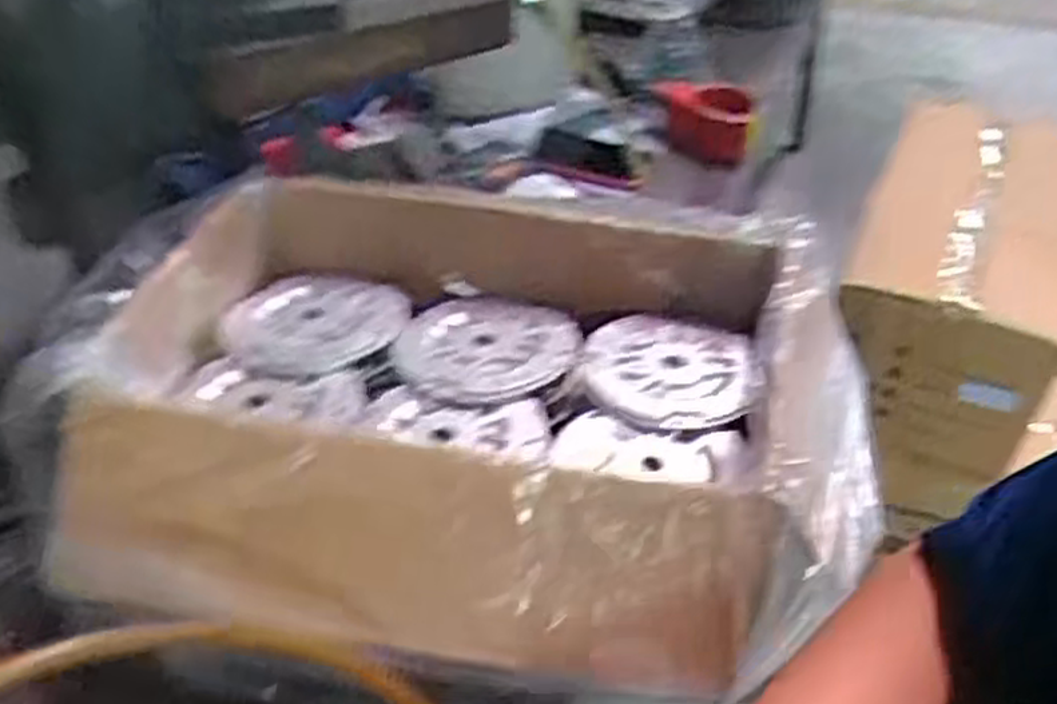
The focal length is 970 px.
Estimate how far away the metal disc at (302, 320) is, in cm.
76.7
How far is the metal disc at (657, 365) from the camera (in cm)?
72.9
